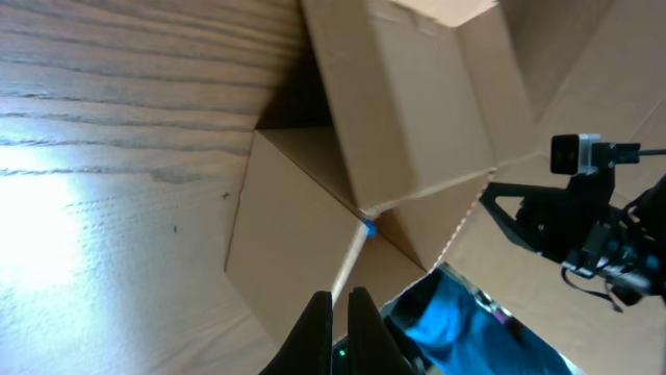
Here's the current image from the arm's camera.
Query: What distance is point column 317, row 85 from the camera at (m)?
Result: 0.235
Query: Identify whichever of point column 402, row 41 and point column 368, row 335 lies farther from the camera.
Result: point column 402, row 41
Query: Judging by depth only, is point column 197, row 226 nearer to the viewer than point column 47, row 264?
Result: No.
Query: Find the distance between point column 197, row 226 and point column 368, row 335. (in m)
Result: 0.192
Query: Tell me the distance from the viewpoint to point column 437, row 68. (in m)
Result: 0.251
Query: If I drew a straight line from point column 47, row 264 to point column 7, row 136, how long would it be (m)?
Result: 0.074
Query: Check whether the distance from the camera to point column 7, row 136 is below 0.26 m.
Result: Yes.
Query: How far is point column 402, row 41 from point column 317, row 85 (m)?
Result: 0.063
